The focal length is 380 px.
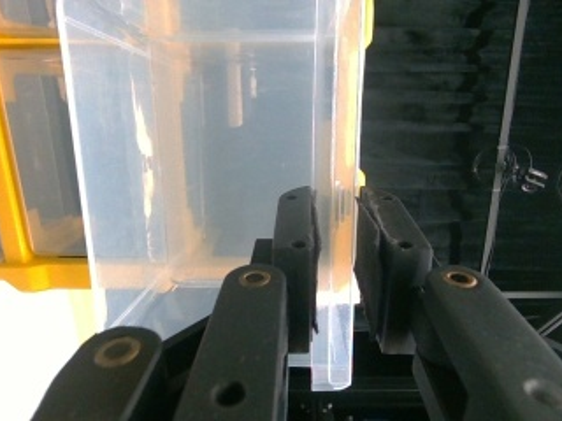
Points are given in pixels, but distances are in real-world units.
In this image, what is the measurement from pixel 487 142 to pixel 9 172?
2.264 m

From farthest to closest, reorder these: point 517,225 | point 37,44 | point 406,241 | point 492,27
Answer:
point 517,225
point 492,27
point 37,44
point 406,241

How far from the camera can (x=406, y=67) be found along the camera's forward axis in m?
1.990

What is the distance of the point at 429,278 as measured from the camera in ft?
0.237

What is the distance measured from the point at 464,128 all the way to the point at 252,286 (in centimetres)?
226.4

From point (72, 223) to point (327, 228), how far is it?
0.593 ft

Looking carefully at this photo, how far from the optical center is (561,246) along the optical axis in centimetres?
213.7

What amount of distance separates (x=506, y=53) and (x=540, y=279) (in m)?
1.324

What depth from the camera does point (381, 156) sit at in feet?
6.846

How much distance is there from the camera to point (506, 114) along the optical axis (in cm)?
200.0

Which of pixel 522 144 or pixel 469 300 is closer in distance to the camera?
pixel 469 300

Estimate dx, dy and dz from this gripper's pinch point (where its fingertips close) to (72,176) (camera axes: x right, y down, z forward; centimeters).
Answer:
(-13.2, -2.6, 10.9)

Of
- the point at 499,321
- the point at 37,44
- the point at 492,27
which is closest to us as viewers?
the point at 499,321

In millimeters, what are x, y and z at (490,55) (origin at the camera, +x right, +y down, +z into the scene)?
(1120, -830, 1957)

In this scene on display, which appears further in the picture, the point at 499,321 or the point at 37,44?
the point at 37,44

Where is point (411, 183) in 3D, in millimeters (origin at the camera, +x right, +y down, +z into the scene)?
(741, -154, 2115)

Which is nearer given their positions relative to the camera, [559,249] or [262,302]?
[262,302]

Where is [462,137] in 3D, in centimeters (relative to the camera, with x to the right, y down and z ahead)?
(100.7, -40.4, 204.9)

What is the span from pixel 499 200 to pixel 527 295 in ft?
1.930

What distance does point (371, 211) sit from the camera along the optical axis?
94 millimetres

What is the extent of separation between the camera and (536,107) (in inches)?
77.96

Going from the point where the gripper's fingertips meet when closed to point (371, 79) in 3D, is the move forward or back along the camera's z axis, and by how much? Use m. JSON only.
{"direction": "forward", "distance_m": 1.882}

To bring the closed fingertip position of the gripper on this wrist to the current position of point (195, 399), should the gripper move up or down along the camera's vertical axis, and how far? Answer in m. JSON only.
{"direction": "down", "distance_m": 0.017}

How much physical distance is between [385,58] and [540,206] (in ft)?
4.005

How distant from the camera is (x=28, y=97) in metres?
0.210

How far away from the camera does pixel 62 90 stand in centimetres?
20.8

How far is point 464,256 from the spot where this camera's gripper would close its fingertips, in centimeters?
234.9
